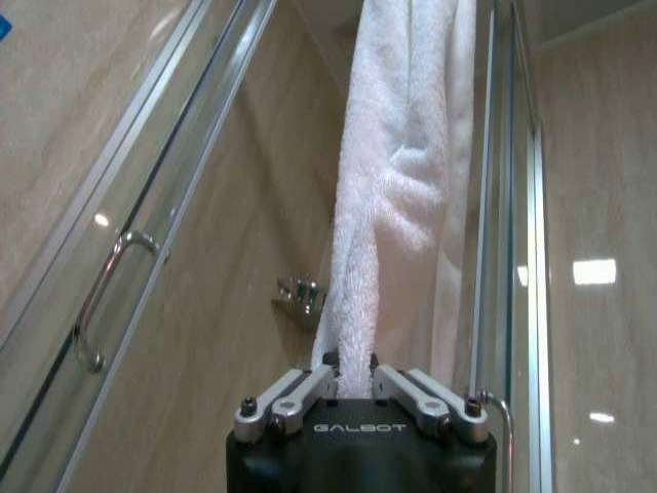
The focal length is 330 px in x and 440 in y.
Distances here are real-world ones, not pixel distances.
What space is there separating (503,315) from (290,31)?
1301 millimetres

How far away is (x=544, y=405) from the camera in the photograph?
2.680 feet

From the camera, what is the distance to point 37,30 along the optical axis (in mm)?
759

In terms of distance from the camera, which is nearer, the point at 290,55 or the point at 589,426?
the point at 589,426

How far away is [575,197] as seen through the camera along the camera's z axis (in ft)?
3.353

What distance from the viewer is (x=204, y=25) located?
42.52 inches

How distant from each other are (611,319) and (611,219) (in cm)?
23.6

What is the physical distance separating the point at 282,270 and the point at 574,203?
98.0 centimetres

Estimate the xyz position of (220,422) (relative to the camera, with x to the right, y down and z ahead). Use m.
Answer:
(-0.338, 0.391, 1.009)

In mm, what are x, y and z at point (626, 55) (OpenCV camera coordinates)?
(1009, -499, 1132)

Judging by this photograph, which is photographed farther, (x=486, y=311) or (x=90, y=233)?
(x=90, y=233)

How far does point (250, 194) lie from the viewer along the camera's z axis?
119.2 centimetres

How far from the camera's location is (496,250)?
65.0cm

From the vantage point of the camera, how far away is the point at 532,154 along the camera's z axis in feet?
3.774

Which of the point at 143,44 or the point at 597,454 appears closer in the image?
the point at 597,454

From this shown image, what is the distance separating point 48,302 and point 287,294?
0.723 metres

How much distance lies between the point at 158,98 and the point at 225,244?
37.0cm

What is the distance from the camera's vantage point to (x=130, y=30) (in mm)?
920

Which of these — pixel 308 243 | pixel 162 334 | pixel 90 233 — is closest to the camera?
pixel 90 233

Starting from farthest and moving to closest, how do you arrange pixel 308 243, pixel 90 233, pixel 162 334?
pixel 308 243
pixel 162 334
pixel 90 233

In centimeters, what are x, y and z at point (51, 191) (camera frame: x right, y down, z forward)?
(-63.1, -10.1, 74.7)

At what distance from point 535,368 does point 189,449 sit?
0.947 m

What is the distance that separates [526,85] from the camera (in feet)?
3.470
